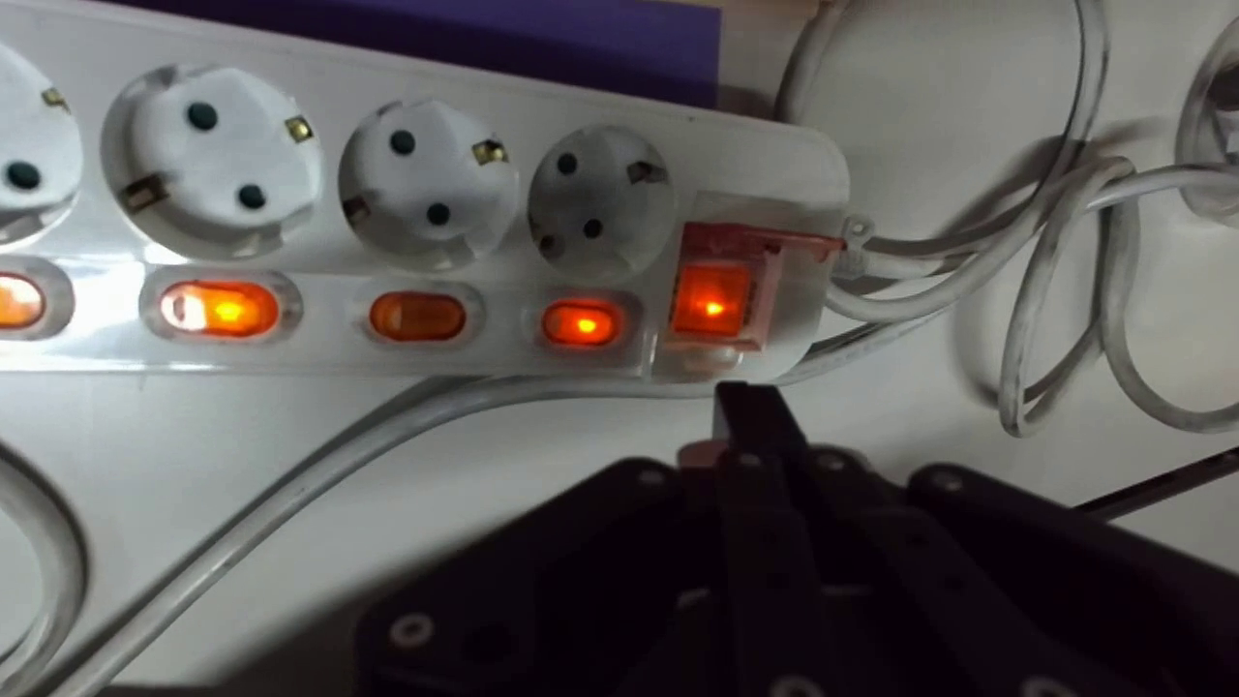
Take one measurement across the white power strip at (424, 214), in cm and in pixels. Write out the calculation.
Physical size ≈ 7.3 cm
Edge pixels: (422, 374), (427, 62)
Size in the image = √((427 - 422)² + (374 - 62)²) = 312 px
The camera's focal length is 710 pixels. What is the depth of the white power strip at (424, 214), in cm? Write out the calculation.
Depth = focal length × physical size / size in the image = 710 × 7.3 / 312 = 16.6 cm
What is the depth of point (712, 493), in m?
0.125
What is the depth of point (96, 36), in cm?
13.1
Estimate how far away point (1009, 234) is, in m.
0.256
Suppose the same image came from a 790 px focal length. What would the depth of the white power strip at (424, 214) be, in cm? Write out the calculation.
Depth = focal length × physical size / size in the image = 790 × 7.3 / 312 = 18.5 cm
